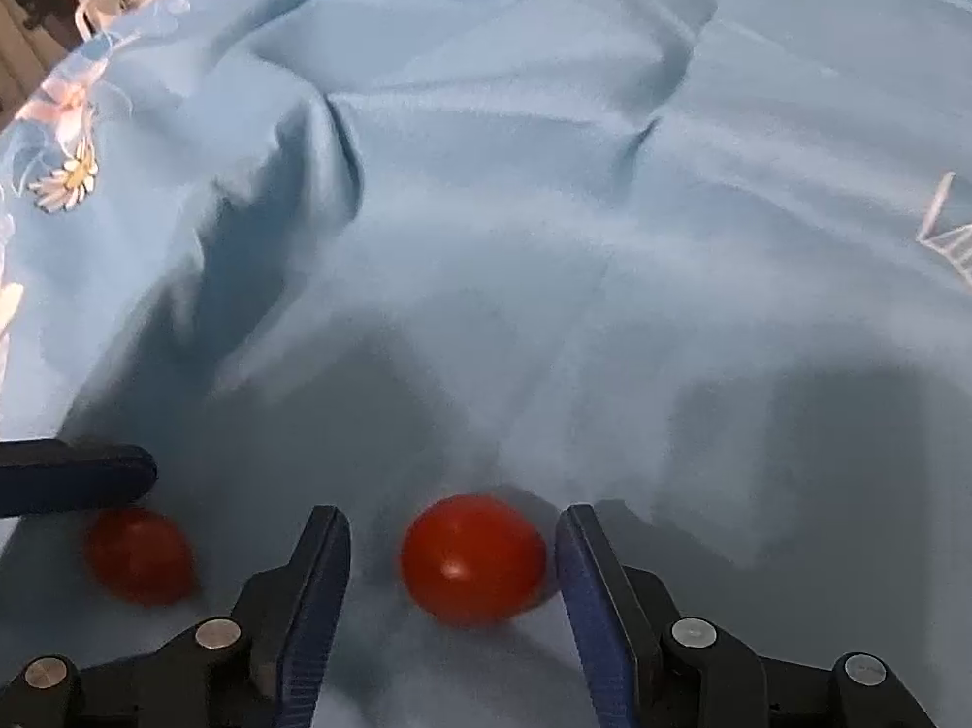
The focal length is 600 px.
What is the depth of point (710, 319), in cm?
14.5
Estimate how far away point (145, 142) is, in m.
0.217
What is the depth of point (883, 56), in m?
0.186
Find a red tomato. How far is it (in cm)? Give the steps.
Position in the image: (472, 561)
Edges: (400, 560), (545, 560)
Size in the image = 545 - 400 = 145 px
True size ≈ 2.9 cm
Depth = focal length * true size / size in the image = 600 * 2.9 / 145 = 12.0 cm
